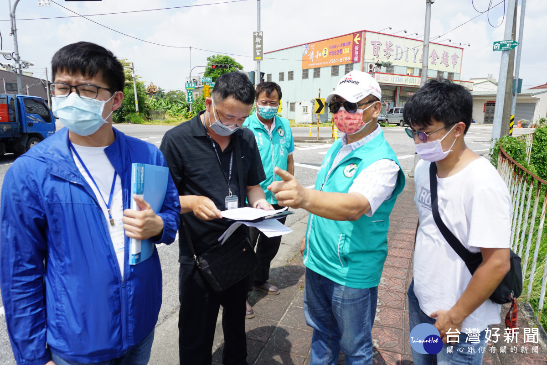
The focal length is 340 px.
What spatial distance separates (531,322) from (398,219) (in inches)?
119

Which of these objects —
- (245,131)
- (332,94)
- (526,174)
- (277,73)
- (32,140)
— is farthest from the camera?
(277,73)

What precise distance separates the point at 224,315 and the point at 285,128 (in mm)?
2237

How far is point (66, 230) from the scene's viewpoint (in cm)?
131

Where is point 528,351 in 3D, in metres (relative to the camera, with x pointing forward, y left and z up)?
(2.67, -2.01, -1.32)

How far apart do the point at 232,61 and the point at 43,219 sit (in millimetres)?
43094

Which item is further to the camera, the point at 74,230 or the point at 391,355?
the point at 391,355

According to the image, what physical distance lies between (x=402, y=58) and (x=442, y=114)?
3763 centimetres

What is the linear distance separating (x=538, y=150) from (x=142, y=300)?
9617 mm

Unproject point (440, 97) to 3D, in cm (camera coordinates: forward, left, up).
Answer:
(158, -78, 40)

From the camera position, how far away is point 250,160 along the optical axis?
2.38 metres

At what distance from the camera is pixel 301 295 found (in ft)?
11.6

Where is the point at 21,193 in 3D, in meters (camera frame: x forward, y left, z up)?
(1.25, 0.93, -0.04)

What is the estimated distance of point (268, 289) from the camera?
357 cm

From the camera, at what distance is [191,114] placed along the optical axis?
104 ft

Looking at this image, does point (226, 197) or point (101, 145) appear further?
point (226, 197)

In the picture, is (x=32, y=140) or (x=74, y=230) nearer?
(x=74, y=230)

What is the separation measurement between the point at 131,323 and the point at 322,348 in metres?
1.24

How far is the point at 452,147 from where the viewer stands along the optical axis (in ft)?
5.24

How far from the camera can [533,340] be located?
110 inches

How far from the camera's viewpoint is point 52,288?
52.2 inches

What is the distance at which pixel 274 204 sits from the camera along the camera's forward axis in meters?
3.57

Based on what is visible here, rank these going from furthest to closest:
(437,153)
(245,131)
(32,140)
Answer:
(32,140), (245,131), (437,153)
